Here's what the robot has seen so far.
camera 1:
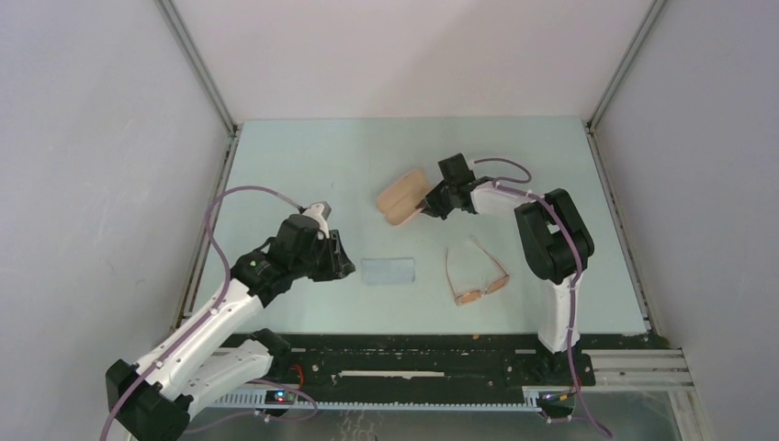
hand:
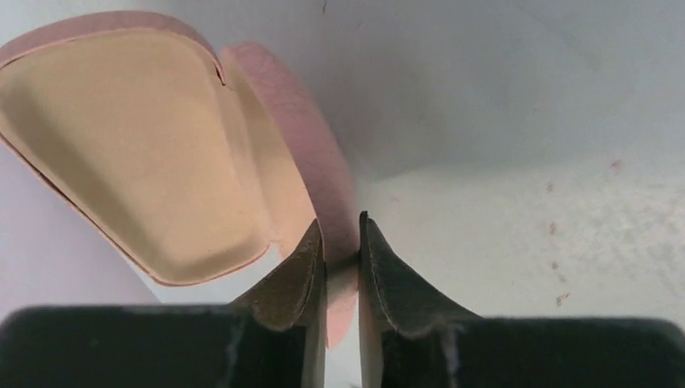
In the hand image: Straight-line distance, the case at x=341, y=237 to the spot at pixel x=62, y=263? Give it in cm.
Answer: 66.4 cm
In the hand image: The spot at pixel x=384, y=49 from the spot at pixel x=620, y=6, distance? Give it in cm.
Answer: 6.0 cm
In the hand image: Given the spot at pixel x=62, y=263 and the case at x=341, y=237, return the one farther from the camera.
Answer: the spot at pixel x=62, y=263
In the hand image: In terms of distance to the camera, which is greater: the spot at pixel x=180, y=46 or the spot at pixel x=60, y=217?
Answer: the spot at pixel x=60, y=217
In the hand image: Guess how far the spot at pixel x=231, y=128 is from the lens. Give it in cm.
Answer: 15.2 cm
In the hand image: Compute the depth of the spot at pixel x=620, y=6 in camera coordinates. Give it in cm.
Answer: 8.1 cm
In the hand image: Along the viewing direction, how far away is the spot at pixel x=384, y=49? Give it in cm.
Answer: 12.3 cm
